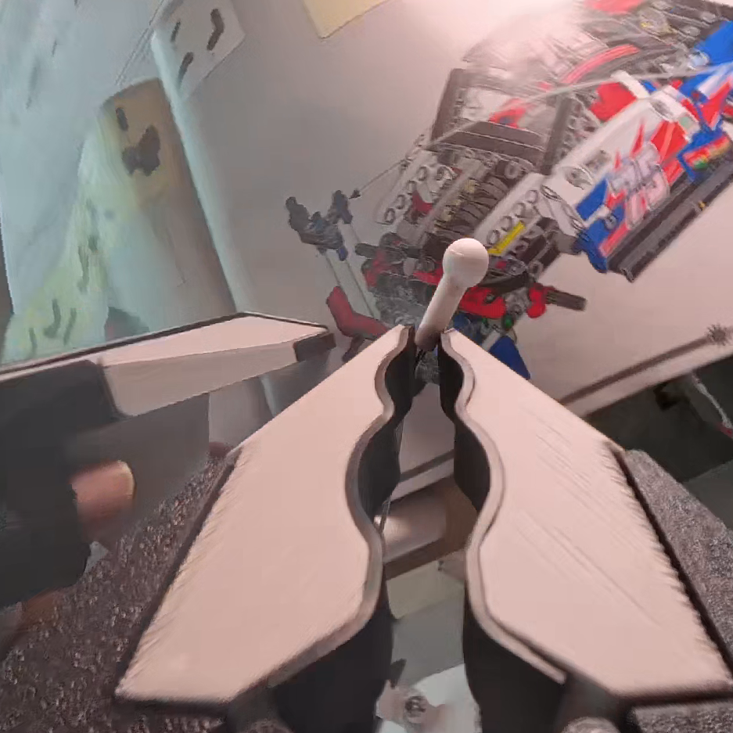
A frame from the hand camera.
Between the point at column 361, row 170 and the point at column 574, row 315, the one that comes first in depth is the point at column 574, row 315.
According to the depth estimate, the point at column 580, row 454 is 3.6 in from the camera.
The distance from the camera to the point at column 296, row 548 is 3.1 in.
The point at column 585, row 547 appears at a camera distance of 3.0 in.
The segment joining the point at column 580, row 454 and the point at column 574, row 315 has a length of 2.8 in.
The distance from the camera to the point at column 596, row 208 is 6.3 in.
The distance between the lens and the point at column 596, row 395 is 5.9 in.
